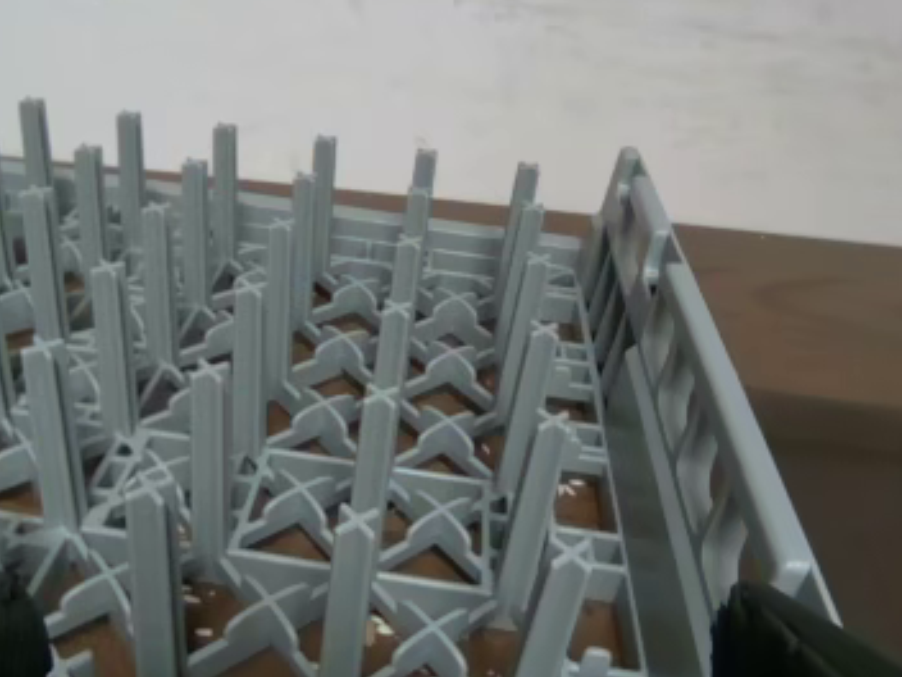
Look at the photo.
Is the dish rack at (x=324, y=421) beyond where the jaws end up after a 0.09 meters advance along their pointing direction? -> yes
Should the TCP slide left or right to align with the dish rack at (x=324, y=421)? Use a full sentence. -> With respect to the fingers, the dish rack at (x=324, y=421) is located on the left.
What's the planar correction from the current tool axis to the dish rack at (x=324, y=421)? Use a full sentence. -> The sideways and vertical offset from the gripper's axis to the dish rack at (x=324, y=421) is 0.023 meters left and 0.120 meters down.
